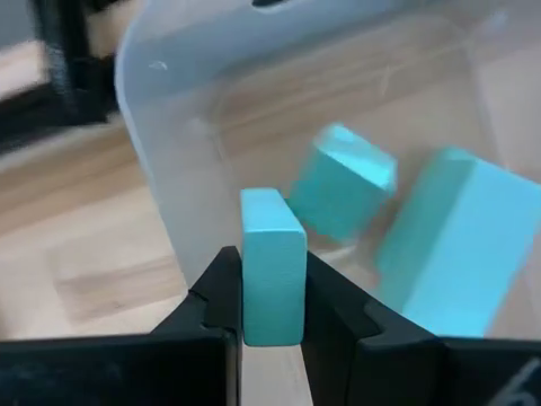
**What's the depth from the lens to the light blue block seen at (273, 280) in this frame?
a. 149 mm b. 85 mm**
b.

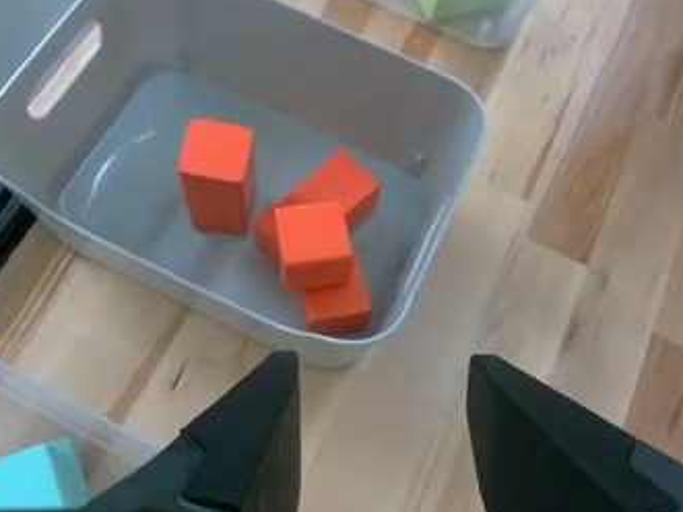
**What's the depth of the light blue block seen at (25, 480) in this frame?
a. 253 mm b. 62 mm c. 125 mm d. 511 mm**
a.

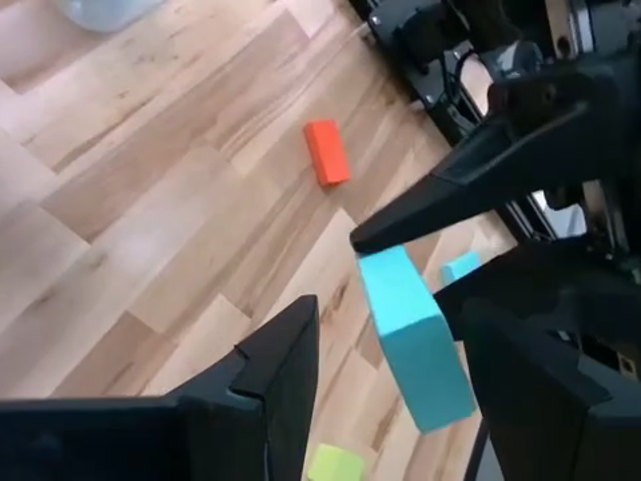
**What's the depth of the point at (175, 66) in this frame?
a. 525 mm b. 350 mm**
b.

